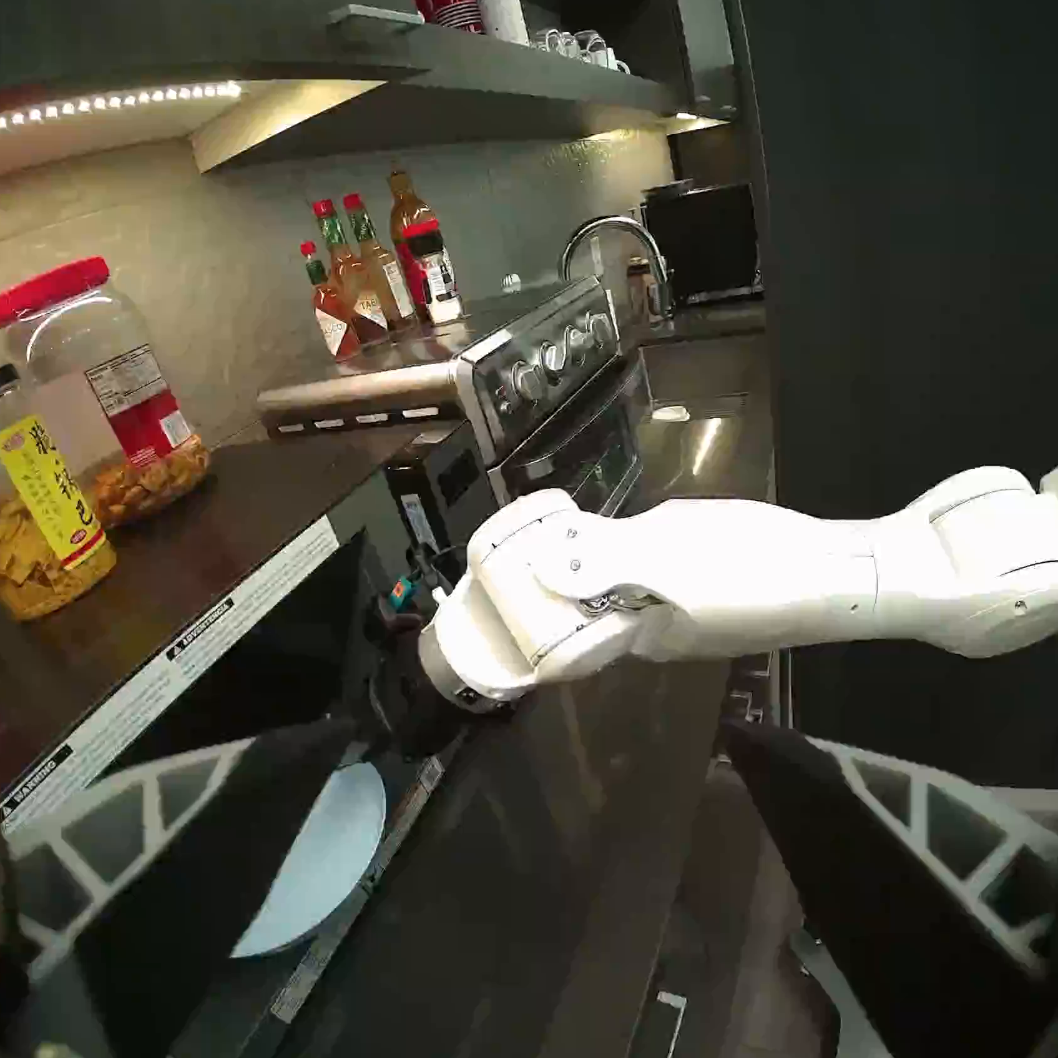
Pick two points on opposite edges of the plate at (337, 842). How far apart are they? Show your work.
Physical span ≈ 14.3 cm
Edge pixels: (276, 951), (377, 769)
Apparent span = √((377 - 276)² + (951 - 769)²) = 208 px
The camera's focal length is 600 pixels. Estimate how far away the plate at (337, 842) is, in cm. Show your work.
Depth = focal length × physical span / apparent span = 600 × 14.3 / 208 = 41.2 cm
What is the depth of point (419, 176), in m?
1.08
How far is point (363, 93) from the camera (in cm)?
56.4
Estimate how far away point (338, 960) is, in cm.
45.4
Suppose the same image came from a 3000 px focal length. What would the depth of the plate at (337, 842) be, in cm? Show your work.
Depth = focal length × physical span / apparent span = 3000 × 14.3 / 208 = 206.2 cm
